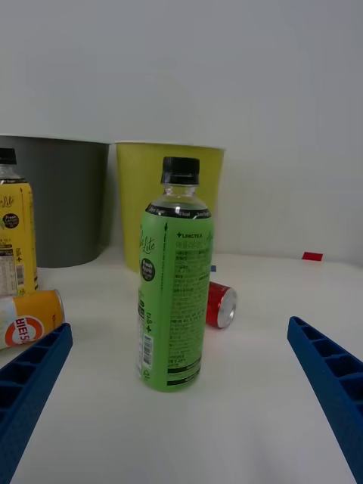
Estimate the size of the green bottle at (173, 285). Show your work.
Actual size ≈ 20.5 cm
Endpoints: (169, 391), (180, 157)
Size in pixels = √((180 - 169)² + (391 - 157)²) = 234 px
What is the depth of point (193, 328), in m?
0.26
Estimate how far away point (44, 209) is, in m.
0.50
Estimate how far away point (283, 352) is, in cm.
34.2
